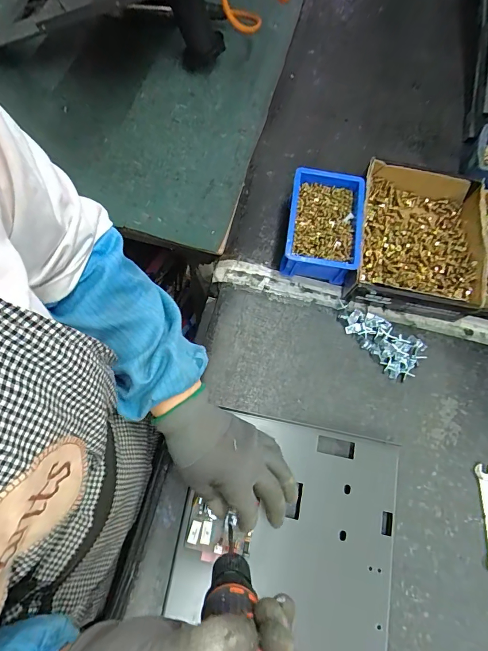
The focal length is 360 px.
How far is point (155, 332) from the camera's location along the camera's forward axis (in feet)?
1.066

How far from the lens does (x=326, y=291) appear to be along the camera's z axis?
0.522 metres

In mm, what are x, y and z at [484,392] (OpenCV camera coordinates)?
(322, 93, 505)

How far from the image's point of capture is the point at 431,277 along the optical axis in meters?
0.533

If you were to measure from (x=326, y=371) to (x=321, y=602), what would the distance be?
260 millimetres

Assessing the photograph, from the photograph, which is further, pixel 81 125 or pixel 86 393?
pixel 81 125

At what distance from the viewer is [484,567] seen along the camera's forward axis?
1.422 feet

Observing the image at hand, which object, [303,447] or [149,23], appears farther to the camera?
[149,23]

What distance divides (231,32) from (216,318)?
46.8cm

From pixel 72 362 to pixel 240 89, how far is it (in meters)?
0.595

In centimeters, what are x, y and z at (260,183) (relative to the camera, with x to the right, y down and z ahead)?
(2.2, -21.2, 56.3)

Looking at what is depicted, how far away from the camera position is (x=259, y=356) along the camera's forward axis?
0.477m

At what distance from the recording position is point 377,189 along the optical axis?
1.818 ft

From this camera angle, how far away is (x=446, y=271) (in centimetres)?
53.7

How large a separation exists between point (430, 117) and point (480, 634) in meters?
0.763

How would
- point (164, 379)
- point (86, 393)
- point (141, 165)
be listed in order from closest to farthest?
1. point (86, 393)
2. point (164, 379)
3. point (141, 165)

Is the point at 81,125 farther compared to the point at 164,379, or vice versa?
the point at 81,125

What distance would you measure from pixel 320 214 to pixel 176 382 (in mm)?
334

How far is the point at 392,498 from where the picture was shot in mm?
426

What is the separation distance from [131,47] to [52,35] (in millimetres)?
128

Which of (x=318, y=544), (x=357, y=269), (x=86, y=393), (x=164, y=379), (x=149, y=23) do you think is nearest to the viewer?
(x=86, y=393)

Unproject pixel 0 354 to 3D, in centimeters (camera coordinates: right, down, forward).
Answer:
(-11.4, 1.4, 16.0)

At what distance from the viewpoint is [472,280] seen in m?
0.521
